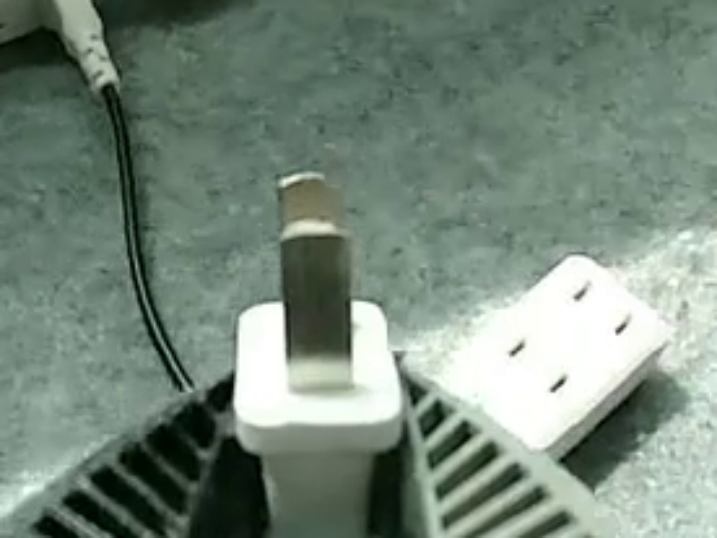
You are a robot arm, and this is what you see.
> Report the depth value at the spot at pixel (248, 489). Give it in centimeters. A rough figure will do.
The depth is 12 centimeters.
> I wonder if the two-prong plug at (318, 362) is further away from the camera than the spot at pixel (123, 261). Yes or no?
no
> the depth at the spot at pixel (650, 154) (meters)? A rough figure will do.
0.32 meters from the camera.
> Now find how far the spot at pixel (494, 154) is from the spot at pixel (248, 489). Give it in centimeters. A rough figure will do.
I get 21 centimeters.
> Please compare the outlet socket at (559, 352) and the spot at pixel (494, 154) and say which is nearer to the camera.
Closer: the outlet socket at (559, 352)
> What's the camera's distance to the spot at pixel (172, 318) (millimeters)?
The spot at pixel (172, 318) sits about 280 millimeters away.
